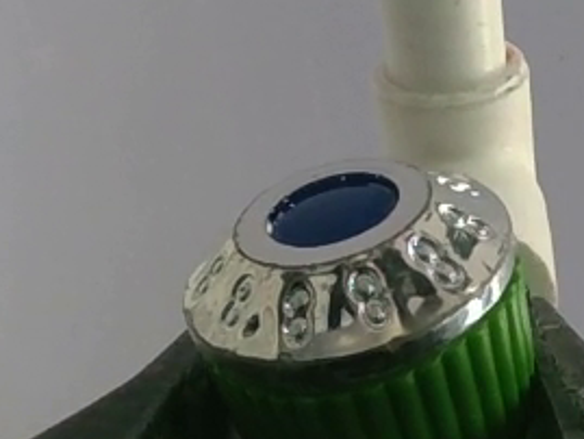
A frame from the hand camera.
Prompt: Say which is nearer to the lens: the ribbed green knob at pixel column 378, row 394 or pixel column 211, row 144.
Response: The ribbed green knob at pixel column 378, row 394.

